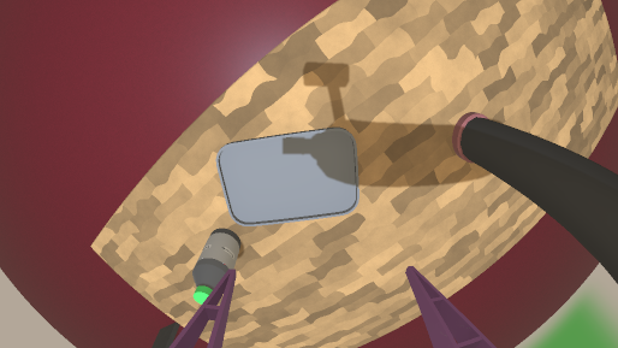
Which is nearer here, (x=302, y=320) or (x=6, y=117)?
(x=302, y=320)

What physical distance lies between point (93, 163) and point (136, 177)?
0.326 metres

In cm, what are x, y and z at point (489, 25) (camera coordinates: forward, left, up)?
(32.7, -33.8, 26.4)

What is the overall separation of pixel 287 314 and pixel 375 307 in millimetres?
210

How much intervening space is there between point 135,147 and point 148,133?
119 mm

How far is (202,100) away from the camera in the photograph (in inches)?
39.46

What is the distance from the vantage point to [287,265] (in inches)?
18.72

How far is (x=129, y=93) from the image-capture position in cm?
95.4

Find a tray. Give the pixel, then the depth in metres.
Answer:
[290,177], 0.406 metres

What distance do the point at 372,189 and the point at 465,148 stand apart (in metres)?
0.179

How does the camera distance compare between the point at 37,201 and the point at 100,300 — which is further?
the point at 100,300

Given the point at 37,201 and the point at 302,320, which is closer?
the point at 302,320

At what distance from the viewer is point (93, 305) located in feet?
4.979

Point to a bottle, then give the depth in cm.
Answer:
(214, 261), 35.2 cm

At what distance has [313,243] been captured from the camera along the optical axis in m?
0.459

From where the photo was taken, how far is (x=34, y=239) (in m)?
1.247

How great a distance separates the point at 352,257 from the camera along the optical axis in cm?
47.6

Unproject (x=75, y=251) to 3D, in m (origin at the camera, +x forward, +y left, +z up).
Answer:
(1.284, 1.765, -0.608)

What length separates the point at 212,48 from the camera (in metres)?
0.925
